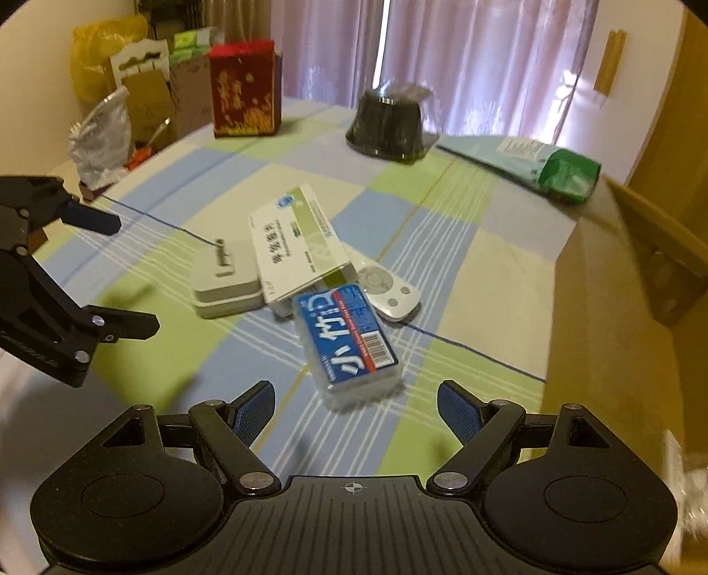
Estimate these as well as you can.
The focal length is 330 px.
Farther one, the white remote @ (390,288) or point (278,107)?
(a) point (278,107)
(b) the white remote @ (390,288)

a

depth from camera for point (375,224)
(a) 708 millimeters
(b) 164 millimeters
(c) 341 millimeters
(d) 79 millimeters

c

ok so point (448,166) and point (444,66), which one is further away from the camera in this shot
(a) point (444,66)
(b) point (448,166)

a

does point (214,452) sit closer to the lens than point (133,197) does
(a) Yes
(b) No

a

